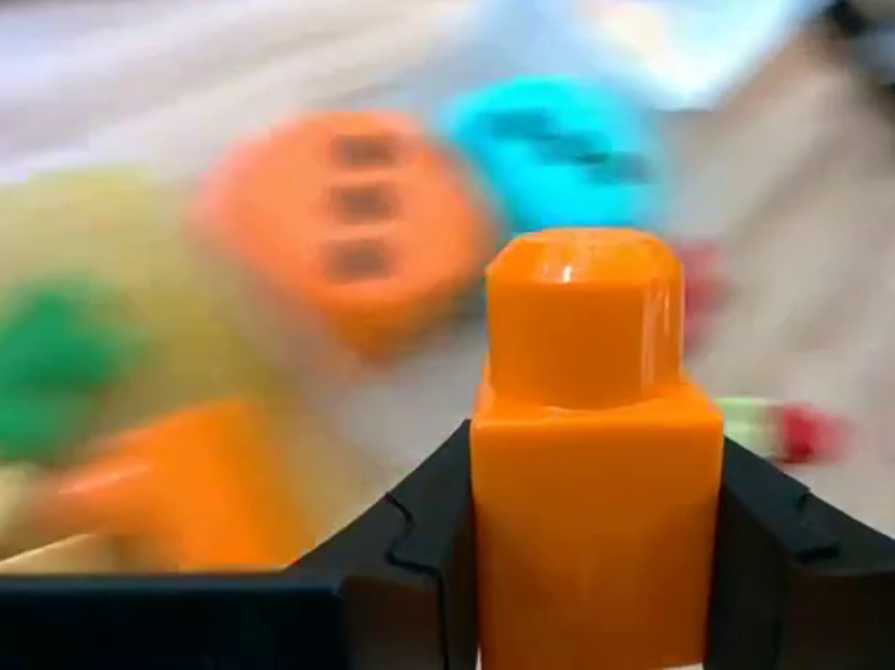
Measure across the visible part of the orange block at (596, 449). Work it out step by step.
True size ≈ 3.1 cm
Edges: (472, 449), (720, 449)
Size in pixels = 720 - 472 = 248 px
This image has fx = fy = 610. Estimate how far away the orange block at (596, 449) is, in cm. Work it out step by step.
Depth = focal length · true size / size in pixels = 610 · 3.1 / 248 = 7.6 cm
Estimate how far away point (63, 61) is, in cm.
27.5
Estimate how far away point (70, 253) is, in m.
0.248
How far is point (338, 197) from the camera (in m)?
0.207
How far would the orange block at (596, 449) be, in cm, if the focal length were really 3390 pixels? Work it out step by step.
Depth = focal length · true size / size in pixels = 3390 · 3.1 / 248 = 42.4 cm
